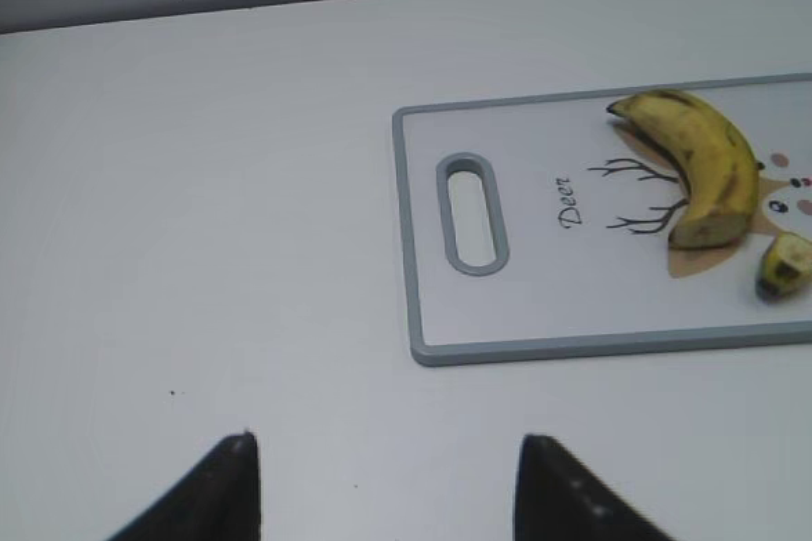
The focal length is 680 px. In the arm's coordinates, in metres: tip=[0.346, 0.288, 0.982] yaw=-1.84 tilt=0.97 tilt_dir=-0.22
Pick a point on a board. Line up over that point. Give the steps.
Board: at (591, 347)
Spot straight below the gripper: below the image
Error right in the image ≈ 0.105 m
Error up in the image ≈ 0.158 m
Image right, in the arm's axes = (cos(yaw), sin(yaw)) = (cos(-1.84), sin(-1.84)) = (-0.266, -0.964)
Image up, in the arm's axes = (-sin(yaw), cos(yaw)) = (0.964, -0.266)
Move = error right × image right + error up × image up = 0.105 × (-0.266, -0.964) + 0.158 × (0.964, -0.266) = (0.124, -0.143) m
Target = tip + move = (0.346, 0.288) + (0.124, -0.143) = (0.470, 0.145) m
Distance to move = √(0.124² + (-0.143)²) = 0.189 m
Lined up already (within 0.02 m)? 0.189 ≥ 0.02, so no
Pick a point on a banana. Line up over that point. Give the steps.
Banana: at (704, 163)
Spot straight below the gripper: below the image
Error right in the image ≈ 0.186 m
Error up in the image ≈ 0.270 m
Image right, in the arm's axes = (cos(yaw), sin(yaw)) = (cos(-1.84), sin(-1.84)) = (-0.266, -0.964)
Image up, in the arm's axes = (-sin(yaw), cos(yaw)) = (0.964, -0.266)
Move = error right × image right + error up × image up = 0.186 × (-0.266, -0.964) + 0.270 × (0.964, -0.266) = (0.211, -0.251) m
Target = tip + move = (0.346, 0.288) + (0.211, -0.251) = (0.557, 0.037) m
Distance to move = √(0.211² + (-0.251)²) = 0.328 m
Lined up already (within 0.02 m)? 0.328 ≥ 0.02, so no
